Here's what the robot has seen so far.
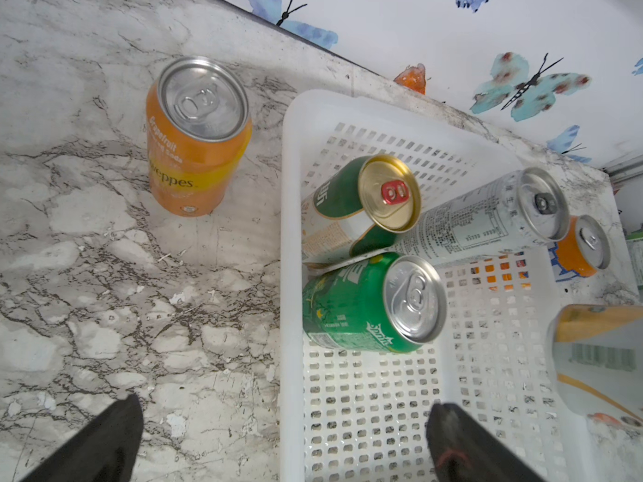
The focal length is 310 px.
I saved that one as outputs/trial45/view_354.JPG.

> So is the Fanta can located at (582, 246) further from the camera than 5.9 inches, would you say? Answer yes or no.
yes
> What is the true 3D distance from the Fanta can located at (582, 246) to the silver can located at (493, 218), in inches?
5.9 inches
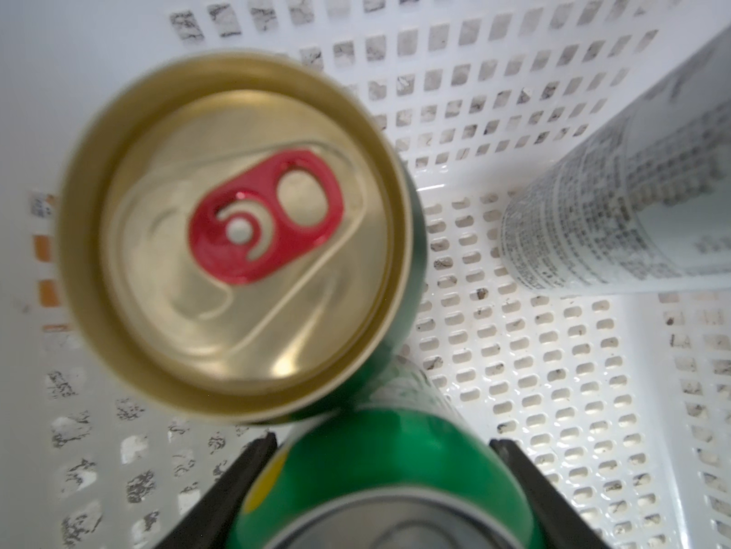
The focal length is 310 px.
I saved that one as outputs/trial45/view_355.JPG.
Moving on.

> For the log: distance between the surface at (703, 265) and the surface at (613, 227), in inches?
0.8 inches
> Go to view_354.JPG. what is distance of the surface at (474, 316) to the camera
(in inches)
13.7 inches
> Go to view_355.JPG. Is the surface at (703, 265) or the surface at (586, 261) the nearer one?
the surface at (703, 265)
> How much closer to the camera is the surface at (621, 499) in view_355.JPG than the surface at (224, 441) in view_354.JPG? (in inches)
3.4 inches
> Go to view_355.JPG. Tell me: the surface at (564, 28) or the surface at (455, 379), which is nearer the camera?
the surface at (564, 28)
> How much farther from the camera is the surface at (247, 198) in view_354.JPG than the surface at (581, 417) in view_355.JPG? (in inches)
5.6 inches
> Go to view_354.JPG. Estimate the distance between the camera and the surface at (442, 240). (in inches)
11.4 inches
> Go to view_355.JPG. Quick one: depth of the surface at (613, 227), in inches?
3.3 inches
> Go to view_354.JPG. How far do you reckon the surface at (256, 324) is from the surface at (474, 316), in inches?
9.0 inches
